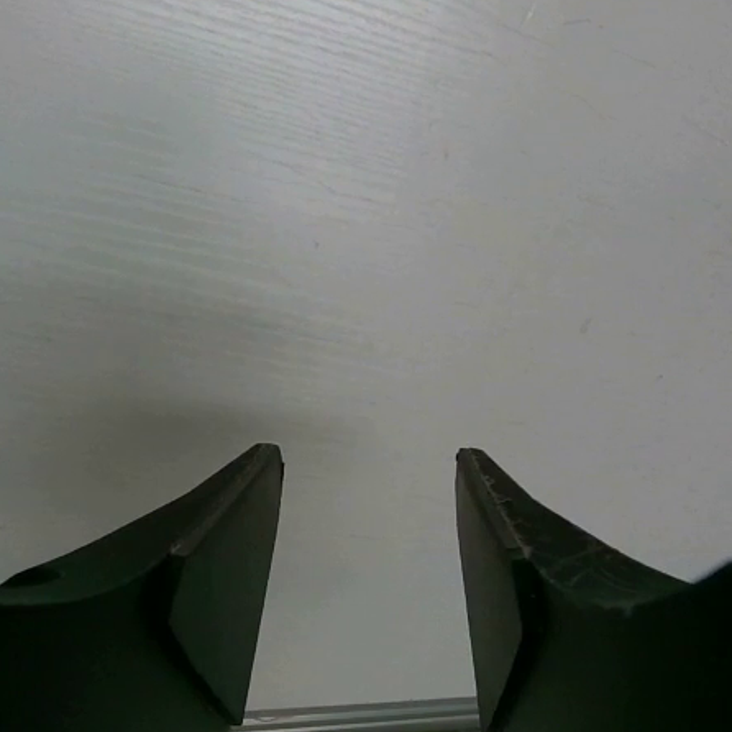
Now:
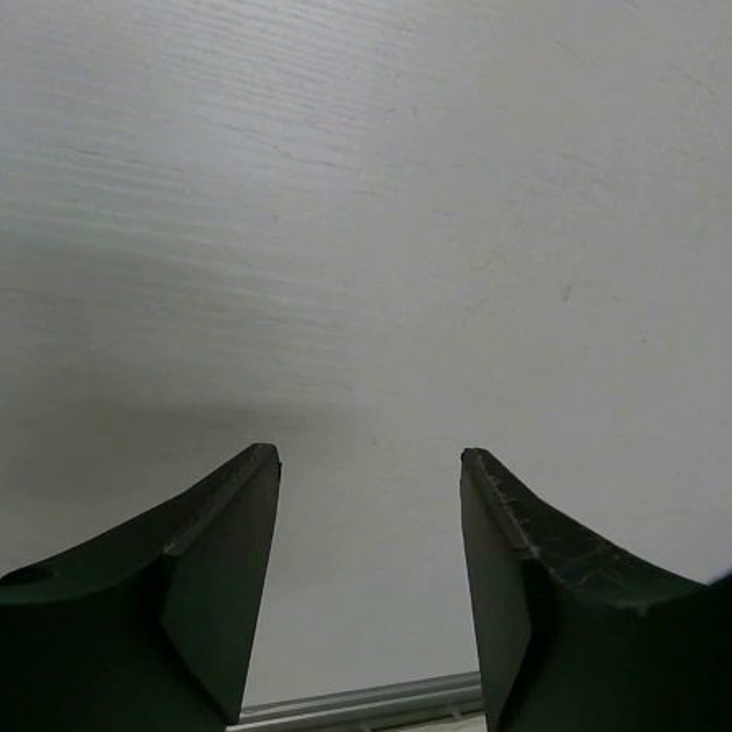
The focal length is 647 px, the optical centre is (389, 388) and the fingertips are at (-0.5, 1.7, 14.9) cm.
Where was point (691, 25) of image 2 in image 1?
[705, 85]
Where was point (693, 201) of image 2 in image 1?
[708, 245]
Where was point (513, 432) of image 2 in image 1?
[531, 457]
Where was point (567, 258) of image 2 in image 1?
[586, 294]
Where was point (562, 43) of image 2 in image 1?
[583, 98]
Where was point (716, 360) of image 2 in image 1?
out of view
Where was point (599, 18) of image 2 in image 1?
[618, 77]
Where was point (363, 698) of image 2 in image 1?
[377, 715]
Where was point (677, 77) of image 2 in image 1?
[692, 131]
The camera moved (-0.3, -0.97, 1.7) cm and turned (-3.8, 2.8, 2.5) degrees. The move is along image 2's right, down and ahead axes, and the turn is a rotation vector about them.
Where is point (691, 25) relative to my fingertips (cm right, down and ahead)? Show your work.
Same point in image 1: (705, 85)
Lens distortion: small
With the camera's turn undone = (705, 85) rotated by (3.8, -2.8, -2.5) degrees = (662, 25)
Parallax in x = 662 - 691 = -29 px
Pixels from centre = 662 - 389 = 273 px
Depth = (focal length * move right - pixels from centre * move ahead) / parallax = (647 * (-0.3) - 273 * 1.7) / (-29) = (-194.1 - 464.1) / (-29) = -658.2 / (-29) = 22.7 cm
Right of the camera ~ 10.8 cm
Down from the camera ~ -12.9 cm
From the fingertips = (right, down, depth) - fingertips = (10.8, -12.9, 22.7) - (-0.5, 1.7, 14.9) = (11.3, -14.6, 7.8) cm
Is that point where the fingertips would close? no
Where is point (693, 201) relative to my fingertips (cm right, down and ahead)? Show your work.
Same point in image 1: (708, 245)
Lens distortion: small
With the camera's turn undone = (708, 245) rotated by (3.8, -2.8, -2.5) degrees = (667, 190)
Parallax in x = 667 - 693 = -26 px
Pixels from centre = 667 - 389 = 278 px
Depth = (focal length * move right - pixels from centre * move ahead) / parallax = (647 * (-0.3) - 278 * 1.7) / (-26) = (-194.1 - 472.6) / (-26) = -666.7 / (-26) = 25.6 cm
Right of the camera = (x - centre x) * depth / focal length = (693 - 389) * 25.6 / 647 = 12.0 cm
Down from the camera = (y - centre y) * depth / focal length = (201 - 388) * 25.6 / 647 = -7.4 cm
From the fingertips = (right, down, depth) - fingertips = (12.0, -7.4, 25.6) - (-0.5, 1.7, 14.9) = (12.5, -9.1, 10.7) cm
Is that point where the fingertips would close? no
